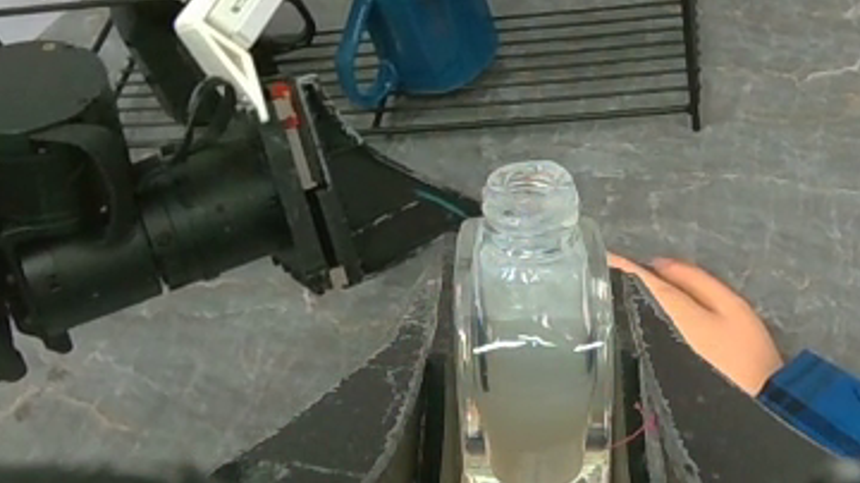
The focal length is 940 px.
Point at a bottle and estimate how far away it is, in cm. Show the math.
Position in the image: (529, 271)
Edge pixels: (459, 341), (612, 341)
Size in the image = 612 - 459 = 153 px
True size ≈ 2.0 cm
Distance from the camera = focal length × true size / size in the image = 940 × 2.0 / 153 = 12.3 cm
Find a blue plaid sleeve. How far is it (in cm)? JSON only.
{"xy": [827, 402], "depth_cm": 41.2}
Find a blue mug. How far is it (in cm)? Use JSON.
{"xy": [428, 25], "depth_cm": 59.0}
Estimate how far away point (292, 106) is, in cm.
41.4
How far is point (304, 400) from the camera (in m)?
0.51
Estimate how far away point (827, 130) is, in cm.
57.1
